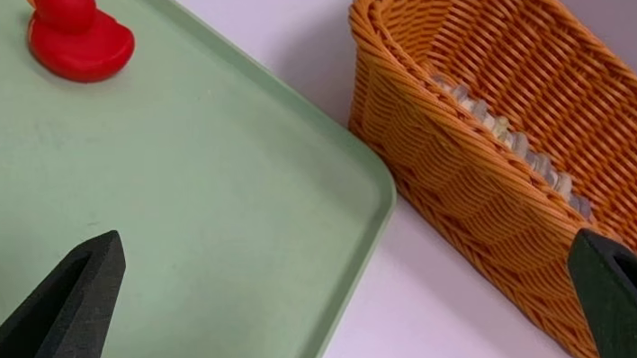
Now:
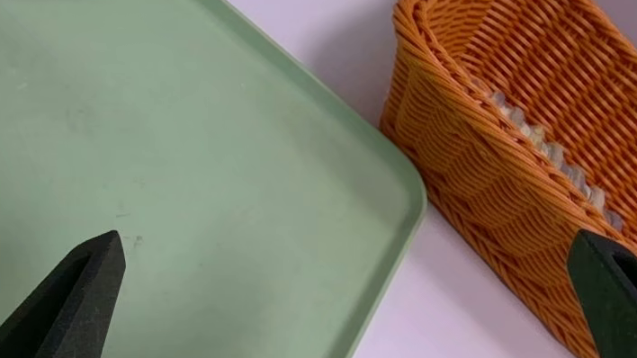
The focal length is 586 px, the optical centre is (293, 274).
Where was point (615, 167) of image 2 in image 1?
[585, 153]
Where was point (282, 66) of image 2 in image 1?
[248, 72]
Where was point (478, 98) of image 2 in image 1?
[435, 91]
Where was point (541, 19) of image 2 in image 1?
[502, 13]
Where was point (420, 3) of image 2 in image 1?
[375, 3]
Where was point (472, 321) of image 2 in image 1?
[448, 310]
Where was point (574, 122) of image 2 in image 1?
[542, 112]
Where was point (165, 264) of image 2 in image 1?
[138, 268]
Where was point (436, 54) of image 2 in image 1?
[392, 51]
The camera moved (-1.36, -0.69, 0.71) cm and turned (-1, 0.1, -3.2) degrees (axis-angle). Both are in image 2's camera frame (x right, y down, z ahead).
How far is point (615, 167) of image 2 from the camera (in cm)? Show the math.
Match in image 1: (585, 153)
Lens distortion: small
With the camera's turn undone = (585, 153) rotated by (1, -0.1, 3.2) degrees = (591, 159)
Shift in x = 591 - 615 = -24 px
Pixels from centre = 591 - 293 = 298 px
Depth = (focal length · move right - pixels from centre · move ahead) / shift = (586 · (-1.36) - 298 · 0.71) / (-24) = (-796.96 - 211.58) / (-24) = -1008.54 / (-24) = 42.0 cm
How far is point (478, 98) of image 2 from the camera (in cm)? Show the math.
Match in image 1: (435, 91)
Lens distortion: small
With the camera's turn undone = (435, 91) rotated by (1, -0.1, 3.2) degrees = (445, 88)
Shift in x = 445 - 478 = -33 px
Pixels from centre = 445 - 293 = 152 px
Depth = (focal length · move right - pixels from centre · move ahead) / shift = (586 · (-1.36) - 152 · 0.71) / (-33) = (-796.96 - 107.92) / (-33) = -904.88 / (-33) = 27.4 cm
